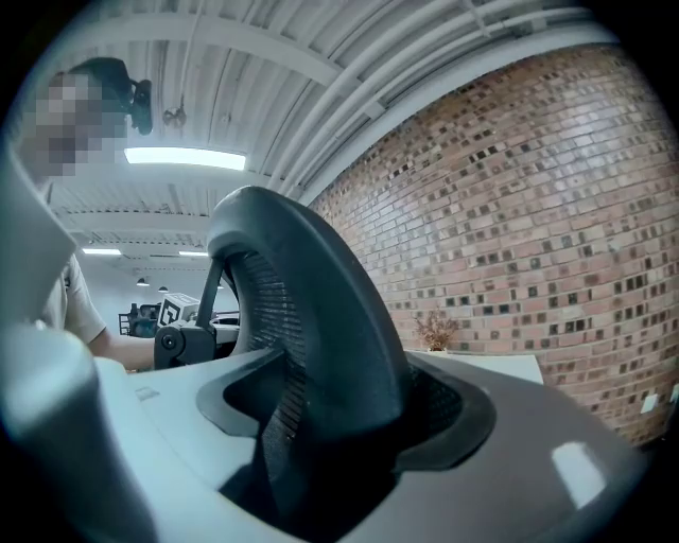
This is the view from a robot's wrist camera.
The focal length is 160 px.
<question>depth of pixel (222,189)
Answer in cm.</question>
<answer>Around 197.4 centimeters.</answer>
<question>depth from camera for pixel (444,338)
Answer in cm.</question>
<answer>Around 62.3 centimeters.</answer>
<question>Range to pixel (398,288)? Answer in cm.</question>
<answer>Maybe 100.2 centimeters.</answer>
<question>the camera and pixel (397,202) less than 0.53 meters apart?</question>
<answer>no</answer>
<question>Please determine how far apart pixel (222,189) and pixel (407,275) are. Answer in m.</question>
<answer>It's about 2.770 meters.</answer>
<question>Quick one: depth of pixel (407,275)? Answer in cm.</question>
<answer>Close to 95.4 centimeters.</answer>
